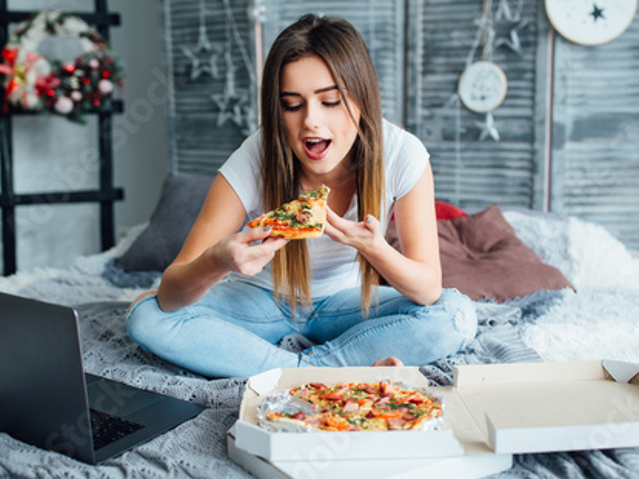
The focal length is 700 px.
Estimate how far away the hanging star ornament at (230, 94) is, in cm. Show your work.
Edges: (229, 46), (234, 124)
True size ≈ 39.5 cm
Apparent size = √((234 - 229)² + (124 - 46)²) = 78 px
Distance = focal length × true size / apparent size = 700 × 39.5 / 78 = 354.5 cm
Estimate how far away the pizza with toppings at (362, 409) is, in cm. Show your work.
Edges: (258, 409), (442, 404)
True size ≈ 31.6 cm
Apparent size = √((442 - 258)² + (409 - 404)²) = 184 px
Distance = focal length × true size / apparent size = 700 × 31.6 / 184 = 120.2 cm
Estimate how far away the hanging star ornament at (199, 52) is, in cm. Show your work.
Edges: (200, 26), (200, 77)
True size ≈ 26.3 cm
Apparent size = 77 - 26 = 51 px
Distance = focal length × true size / apparent size = 700 × 26.3 / 51 = 361.0 cm
